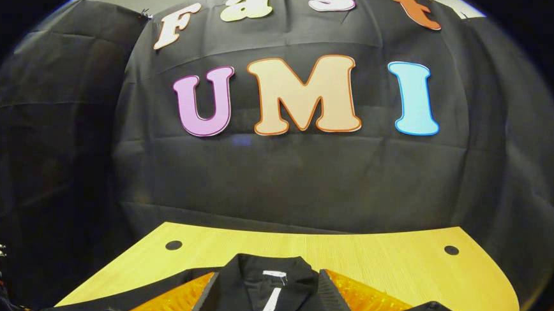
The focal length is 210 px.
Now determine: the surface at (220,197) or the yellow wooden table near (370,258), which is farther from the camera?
The surface at (220,197) is the farther one.
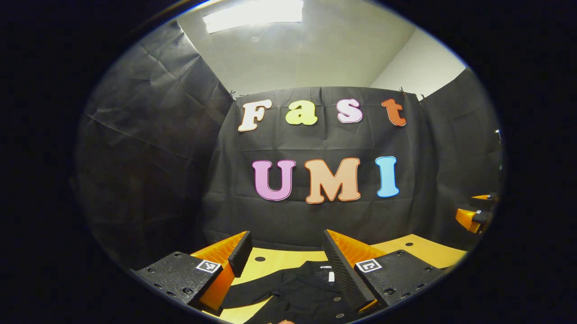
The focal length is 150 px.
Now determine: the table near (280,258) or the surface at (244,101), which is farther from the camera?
The surface at (244,101) is the farther one.
